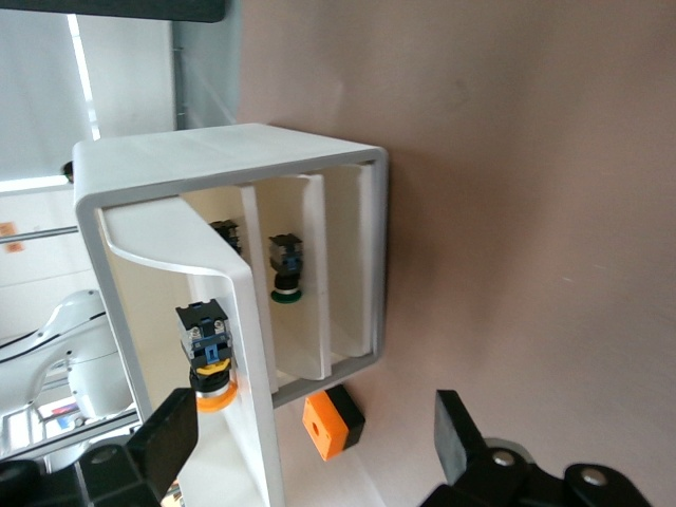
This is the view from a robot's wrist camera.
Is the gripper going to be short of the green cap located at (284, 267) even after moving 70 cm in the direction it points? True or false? False
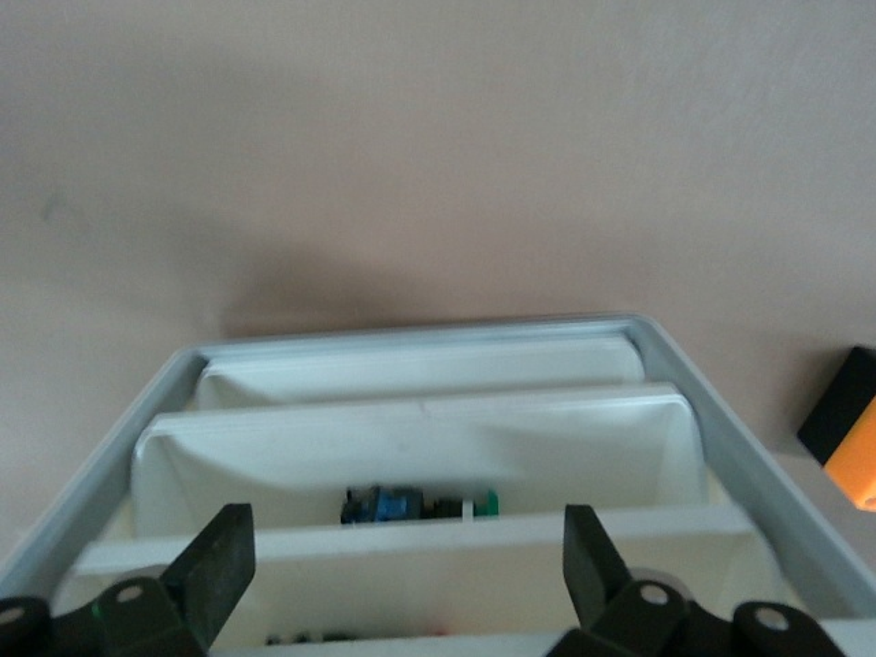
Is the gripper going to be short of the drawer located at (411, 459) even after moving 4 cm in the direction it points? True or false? True
